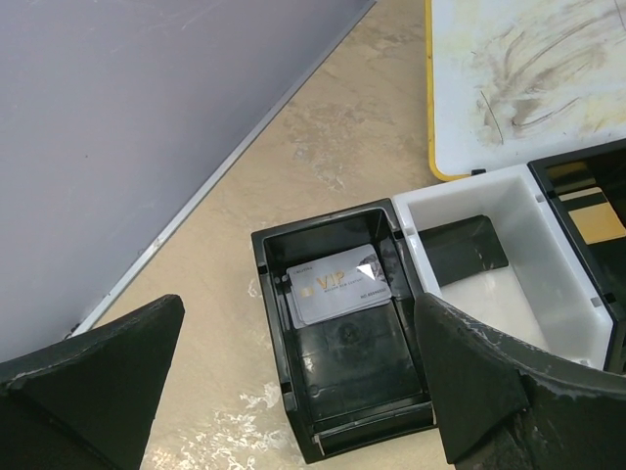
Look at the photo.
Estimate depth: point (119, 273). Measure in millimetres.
432 millimetres.
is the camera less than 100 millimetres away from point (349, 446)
Nope.
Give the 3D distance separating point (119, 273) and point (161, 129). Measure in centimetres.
17 centimetres.
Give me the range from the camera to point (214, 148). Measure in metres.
0.46 metres.
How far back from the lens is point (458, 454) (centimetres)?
10 centimetres.
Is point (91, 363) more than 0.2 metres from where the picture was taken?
Nope.
